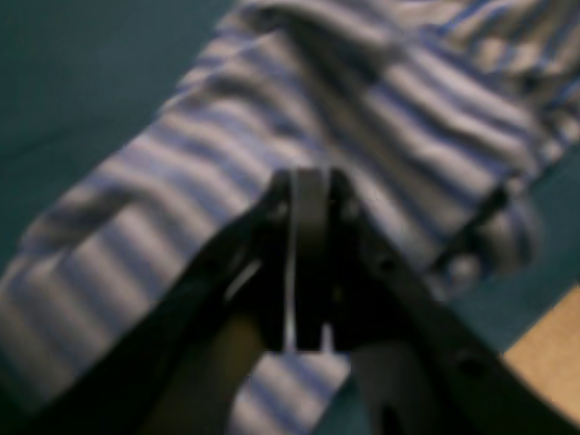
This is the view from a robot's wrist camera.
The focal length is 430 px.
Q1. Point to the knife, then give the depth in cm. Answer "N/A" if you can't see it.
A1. N/A

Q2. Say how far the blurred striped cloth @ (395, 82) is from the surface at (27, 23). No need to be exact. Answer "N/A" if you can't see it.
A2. 18 cm

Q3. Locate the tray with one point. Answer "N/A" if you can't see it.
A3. N/A

